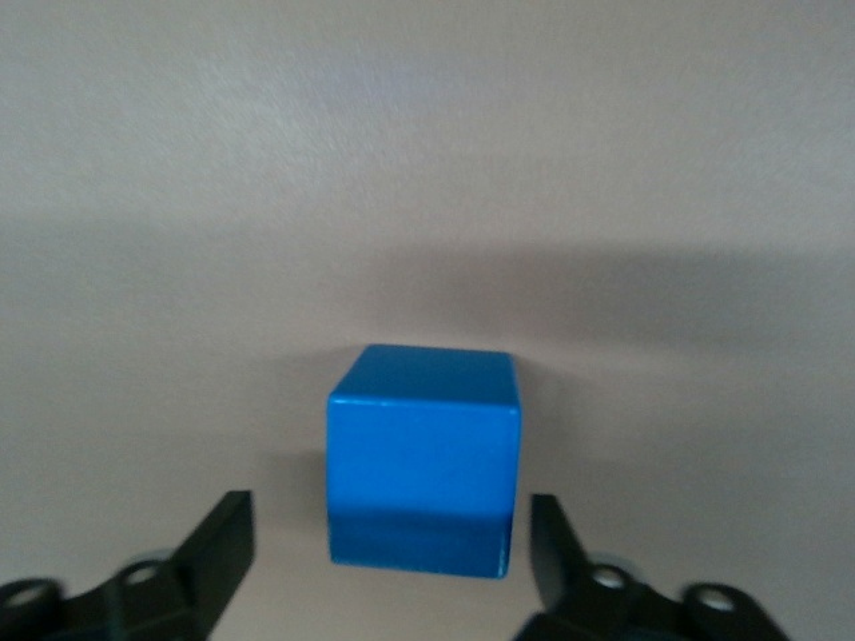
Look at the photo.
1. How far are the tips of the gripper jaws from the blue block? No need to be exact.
Approximately 5 cm.
